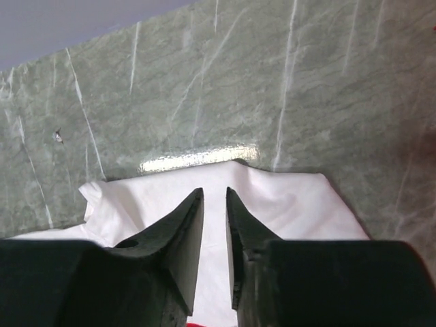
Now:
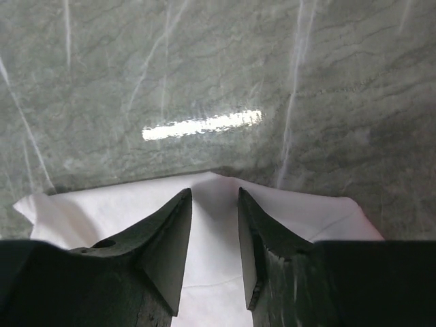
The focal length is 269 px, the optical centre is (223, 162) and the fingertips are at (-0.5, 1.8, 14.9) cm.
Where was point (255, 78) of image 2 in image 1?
[259, 99]
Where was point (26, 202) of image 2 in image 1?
[91, 186]
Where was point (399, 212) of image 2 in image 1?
[351, 183]
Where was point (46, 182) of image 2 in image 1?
[100, 175]
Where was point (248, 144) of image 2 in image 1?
[254, 141]
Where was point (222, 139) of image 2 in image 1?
[237, 139]
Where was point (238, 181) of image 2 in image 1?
[246, 168]
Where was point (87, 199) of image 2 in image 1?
[136, 183]
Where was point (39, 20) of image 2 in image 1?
[113, 61]
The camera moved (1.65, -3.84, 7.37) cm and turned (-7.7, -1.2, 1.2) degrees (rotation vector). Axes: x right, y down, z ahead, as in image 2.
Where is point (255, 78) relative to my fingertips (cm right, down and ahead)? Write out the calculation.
Match in image 1: (259, 99)
Lens distortion: small
Corrected for the turn = (259, 99) rotated by (7.7, 1.2, -1.2) degrees = (265, 58)
Shift in y = 58 - 78 = -20 px
Pixels from centre = 58 - 162 = -104 px
Depth = (focal length · move down - pixels from centre · move ahead) / shift = (269 · (-3.84) - (-104) · 7.37) / (-20) = (-1032.96 - (-766.48)) / (-20) = -266.48 / (-20) = 13.3 cm
Right of the camera = (x - centre x) · depth / focal length = (255 - 223) · 13.3 / 269 = 1.6 cm
Down from the camera = (y - centre y) · depth / focal length = (78 - 162) · 13.3 / 269 = -4.2 cm
Offset = (right, down, depth) - fingertips = (1.6, -4.2, 13.3) - (-0.5, 1.8, 14.9) = (2.1, -6.0, -1.6) cm
If I closed now, would that point be between the fingertips? no
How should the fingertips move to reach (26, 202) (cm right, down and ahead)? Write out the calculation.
Match in image 1: (91, 186)
Lens distortion: small
Corrected for the turn = (91, 186) rotated by (7.7, 1.2, -1.2) degrees = (99, 152)
Shift in x = 99 - 26 = 73 px
Pixels from centre = 99 - 223 = -124 px
Depth = (focal length · move right - pixels from centre · move ahead) / shift = (269 · 1.65 - (-124) · 7.37) / 73 = (443.85 - (-913.88)) / 73 = 1357.73 / 73 = 18.6 cm
Right of the camera ≈ -13.8 cm
Down from the camera ≈ 2.8 cm
Offset = (right, down, depth) - fingertips = (-13.8, 2.8, 18.6) - (-0.5, 1.8, 14.9) = (-13.3, 1.0, 3.7) cm
If I closed now, would that point be between the fingertips? no
